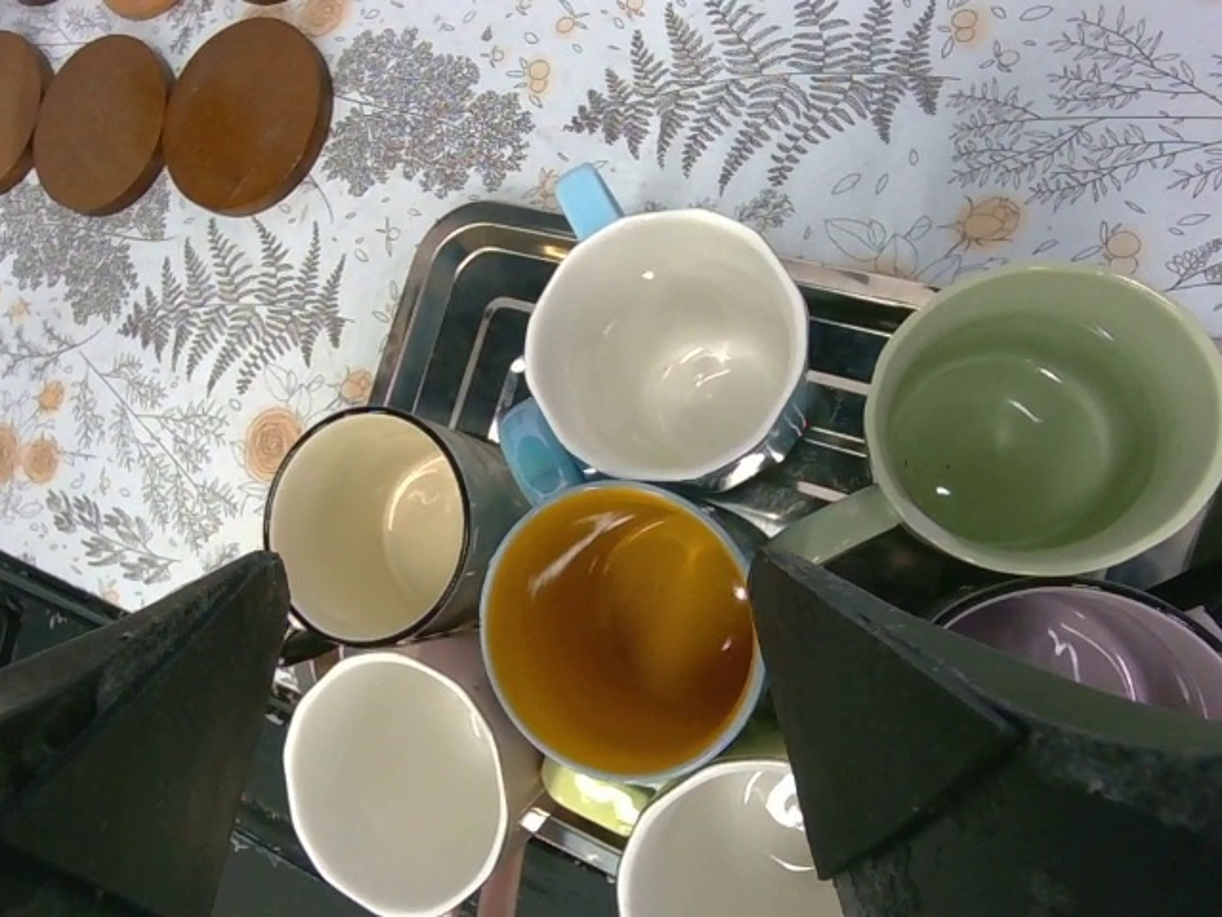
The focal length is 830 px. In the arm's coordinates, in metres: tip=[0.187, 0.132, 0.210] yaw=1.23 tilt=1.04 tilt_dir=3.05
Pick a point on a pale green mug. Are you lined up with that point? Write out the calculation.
Pale green mug: pixel (1051, 400)
Going straight down, the gripper lands at: (713, 564)
Gap right in the image ≈ 0.121 m
Gap up in the image ≈ 0.058 m
Image right, in the arm's axes = (cos(yaw), sin(yaw)) = (cos(1.23), sin(1.23)) = (0.334, 0.942)
Image up, in the arm's axes = (-sin(yaw), cos(yaw)) = (-0.942, 0.334)
Move = gap right · image right + gap up · image up = 0.121 · (0.334, 0.942) + 0.058 · (-0.942, 0.334) = (-0.014, 0.133) m
Goal = tip + move = (0.187, 0.132) + (-0.014, 0.133) = (0.173, 0.265) m
Length of the move = √((-0.014)² + 0.133²) = 0.134 m
Lined up (within 0.02 m)? 0.134 ≥ 0.02, so no
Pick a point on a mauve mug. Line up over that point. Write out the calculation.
Mauve mug: pixel (1152, 644)
Going straight down, the gripper lands at: (713, 564)
Gap right in the image ≈ 0.130 m
Gap up in the image ≈ -0.024 m
Image right, in the arm's axes = (cos(yaw), sin(yaw)) = (cos(1.23), sin(1.23)) = (0.334, 0.942)
Image up, in the arm's axes = (-sin(yaw), cos(yaw)) = (-0.942, 0.334)
Move = gap right · image right + gap up · image up = 0.130 · (0.334, 0.942) + (-0.024) · (-0.942, 0.334) = (0.066, 0.114) m
Goal = tip + move = (0.187, 0.132) + (0.066, 0.114) = (0.253, 0.246) m
Length of the move = √(0.066² + 0.114²) = 0.132 m
Lined up already (within 0.02 m)? 0.132 ≥ 0.02, so no
